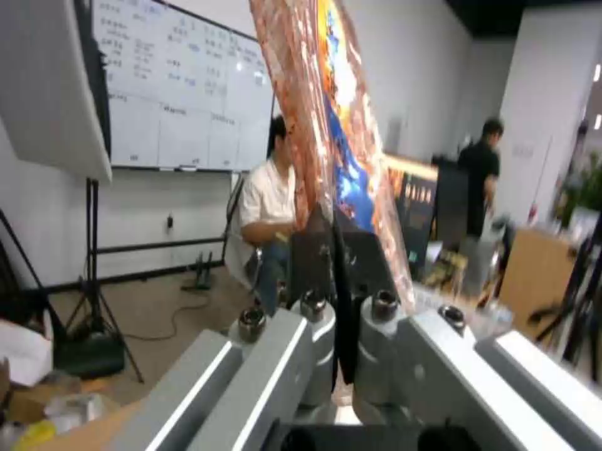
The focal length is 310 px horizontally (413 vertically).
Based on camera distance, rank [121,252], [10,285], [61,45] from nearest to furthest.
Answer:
[61,45], [10,285], [121,252]

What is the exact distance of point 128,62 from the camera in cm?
224.8

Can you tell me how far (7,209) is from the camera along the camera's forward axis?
205.1 centimetres

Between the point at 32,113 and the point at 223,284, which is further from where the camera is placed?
the point at 223,284

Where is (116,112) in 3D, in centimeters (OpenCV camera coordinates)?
(-137.9, -63.6, 225.3)

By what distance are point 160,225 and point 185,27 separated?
1307 mm

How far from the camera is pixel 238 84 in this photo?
292.4cm

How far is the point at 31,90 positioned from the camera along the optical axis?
1.177m

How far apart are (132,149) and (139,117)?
0.651 feet

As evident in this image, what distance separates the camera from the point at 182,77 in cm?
255.4

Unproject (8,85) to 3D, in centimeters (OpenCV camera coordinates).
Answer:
(-115.9, -41.5, 119.1)

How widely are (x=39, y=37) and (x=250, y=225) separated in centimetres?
113.9

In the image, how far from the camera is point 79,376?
174.3 cm

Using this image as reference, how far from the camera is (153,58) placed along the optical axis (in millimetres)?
2366

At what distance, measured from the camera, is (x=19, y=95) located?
1.202m

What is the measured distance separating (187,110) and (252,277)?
136.5cm

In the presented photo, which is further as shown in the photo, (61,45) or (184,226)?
(184,226)

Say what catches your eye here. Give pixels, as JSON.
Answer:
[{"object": "tray", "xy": [332, 113]}]
